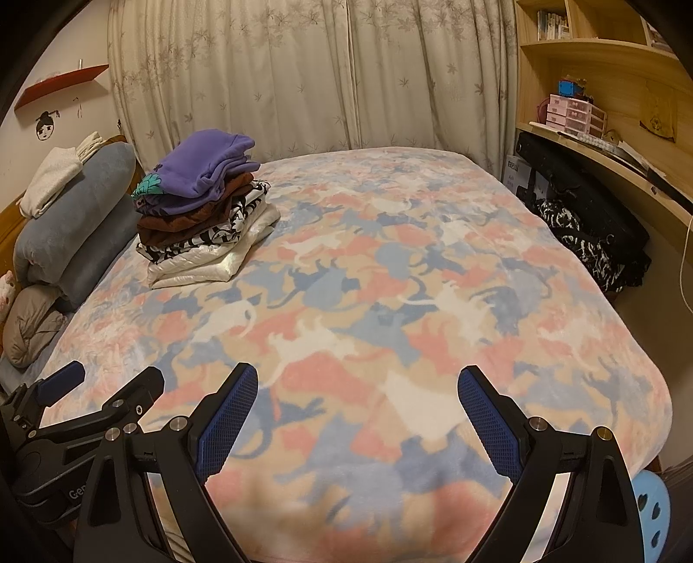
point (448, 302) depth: 46.2 cm
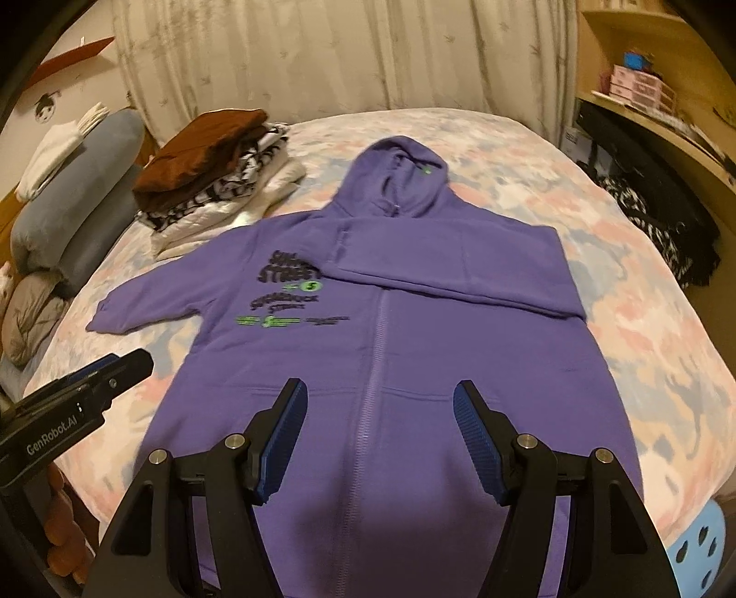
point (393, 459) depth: 25.2 cm
